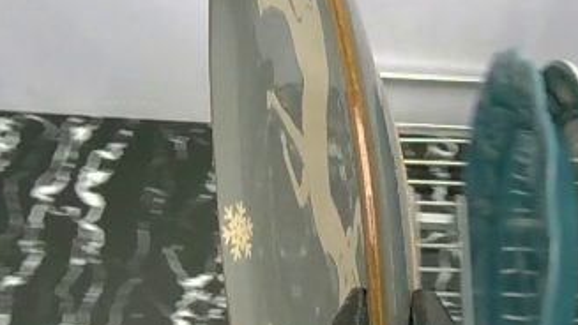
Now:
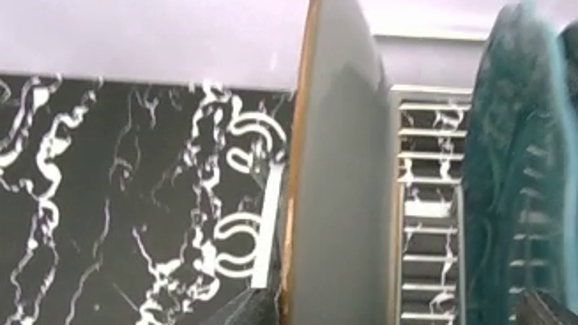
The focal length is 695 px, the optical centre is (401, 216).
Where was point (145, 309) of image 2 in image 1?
[178, 317]
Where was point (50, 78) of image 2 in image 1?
[87, 118]
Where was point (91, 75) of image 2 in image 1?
[124, 115]
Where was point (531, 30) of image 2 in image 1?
[519, 69]
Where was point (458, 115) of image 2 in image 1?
[451, 147]
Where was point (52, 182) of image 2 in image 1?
[92, 208]
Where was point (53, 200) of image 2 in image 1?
[97, 223]
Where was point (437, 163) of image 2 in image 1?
[431, 189]
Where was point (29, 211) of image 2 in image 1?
[71, 232]
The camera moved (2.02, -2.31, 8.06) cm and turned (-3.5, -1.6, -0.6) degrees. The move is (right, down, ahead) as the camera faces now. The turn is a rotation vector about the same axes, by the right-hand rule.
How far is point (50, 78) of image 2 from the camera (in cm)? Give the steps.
Same point in image 1: (87, 118)
Lens distortion: small
Corrected for the turn = (87, 118) rotated by (3.5, 1.6, 0.6) degrees = (108, 73)
Shift in x = 108 − 50 = 58 px
Pixels from centre = 108 − 401 = -293 px
Depth = (focal length × move right − pixels from centre × move ahead) ÷ shift = (695 × 2.02 − (-293) × 8.06) ÷ 58 = (1403.9 − (-2361.58)) ÷ 58 = 3765.48 ÷ 58 = 64.9 cm
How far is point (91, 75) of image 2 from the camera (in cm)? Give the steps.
Same point in image 1: (124, 115)
Lens distortion: small
Corrected for the turn = (124, 115) rotated by (3.5, 1.6, 0.6) degrees = (145, 70)
Shift in x = 145 − 91 = 54 px
Pixels from centre = 145 − 401 = -256 px
Depth = (focal length × move right − pixels from centre × move ahead) ÷ shift = (695 × 2.02 − (-256) × 8.06) ÷ 54 = (1403.9 − (-2063.36)) ÷ 54 = 3467.26 ÷ 54 = 64.2 cm
